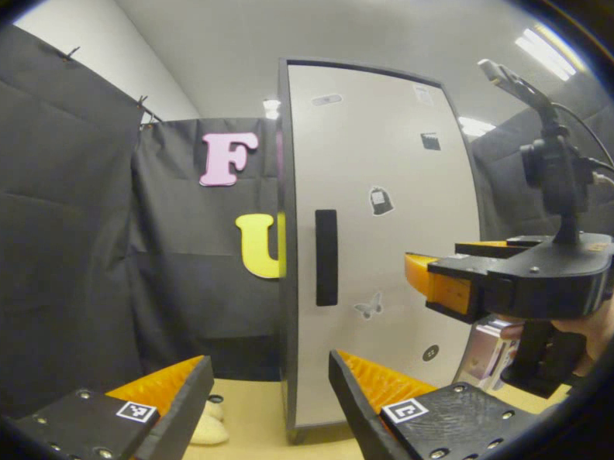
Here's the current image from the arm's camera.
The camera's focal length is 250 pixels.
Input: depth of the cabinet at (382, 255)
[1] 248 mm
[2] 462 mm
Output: [2]
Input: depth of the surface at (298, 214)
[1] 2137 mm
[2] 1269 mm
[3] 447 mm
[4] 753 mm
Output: [3]
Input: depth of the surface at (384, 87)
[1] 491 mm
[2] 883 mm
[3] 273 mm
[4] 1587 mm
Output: [1]
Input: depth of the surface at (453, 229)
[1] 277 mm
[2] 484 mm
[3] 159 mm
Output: [2]
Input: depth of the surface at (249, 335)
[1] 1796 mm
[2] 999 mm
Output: [2]
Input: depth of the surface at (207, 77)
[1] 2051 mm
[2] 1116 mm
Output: [1]
